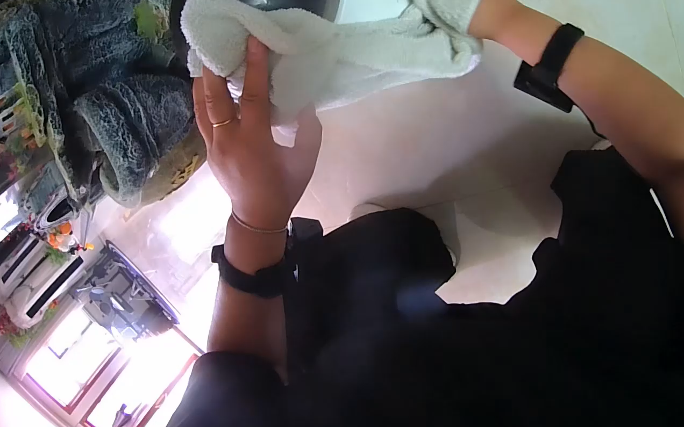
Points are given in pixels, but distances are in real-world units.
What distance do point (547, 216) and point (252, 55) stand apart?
0.589 meters

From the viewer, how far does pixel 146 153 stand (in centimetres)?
35.7

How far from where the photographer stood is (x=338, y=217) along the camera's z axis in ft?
2.639

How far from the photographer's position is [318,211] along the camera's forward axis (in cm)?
83.0

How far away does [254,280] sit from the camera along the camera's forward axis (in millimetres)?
299

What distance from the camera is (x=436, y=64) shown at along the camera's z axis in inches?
10.18

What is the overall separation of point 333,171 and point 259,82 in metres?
0.567

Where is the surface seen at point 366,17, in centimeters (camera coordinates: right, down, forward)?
(1.8, -16.1, 23.8)

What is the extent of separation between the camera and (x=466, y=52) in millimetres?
285

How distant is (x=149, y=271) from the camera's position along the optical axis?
3.718m

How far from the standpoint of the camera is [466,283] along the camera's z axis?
786 millimetres

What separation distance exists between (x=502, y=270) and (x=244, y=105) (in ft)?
2.302

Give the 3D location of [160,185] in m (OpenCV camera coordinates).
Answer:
(-0.324, -0.041, 0.524)

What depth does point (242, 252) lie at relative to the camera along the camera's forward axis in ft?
0.928

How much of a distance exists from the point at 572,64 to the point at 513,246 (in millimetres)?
537

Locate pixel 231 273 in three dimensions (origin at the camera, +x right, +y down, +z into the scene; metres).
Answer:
(-0.104, 0.059, 0.297)
